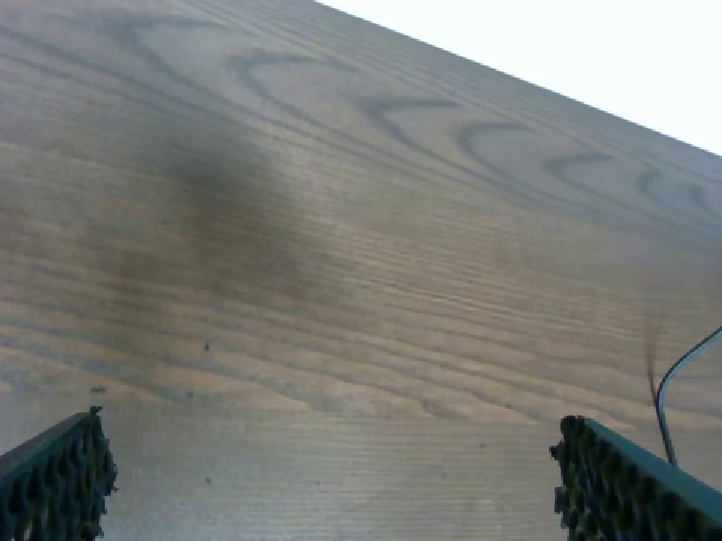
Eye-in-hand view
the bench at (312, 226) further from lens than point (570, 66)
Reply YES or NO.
NO
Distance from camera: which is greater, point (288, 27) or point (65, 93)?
Point (288, 27)
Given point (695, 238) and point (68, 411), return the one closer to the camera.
Point (68, 411)
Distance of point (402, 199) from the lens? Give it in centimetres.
39.5 cm
